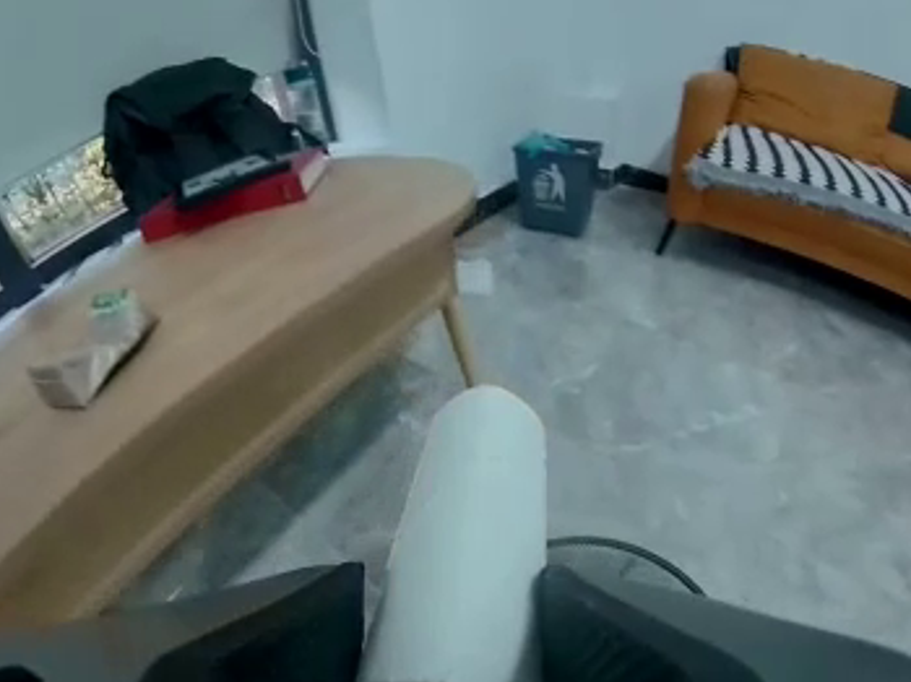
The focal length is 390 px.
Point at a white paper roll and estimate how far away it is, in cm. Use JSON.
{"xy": [448, 649], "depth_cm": 7.9}
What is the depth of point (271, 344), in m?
0.248
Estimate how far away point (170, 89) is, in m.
0.567
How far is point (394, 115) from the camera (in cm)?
88.4
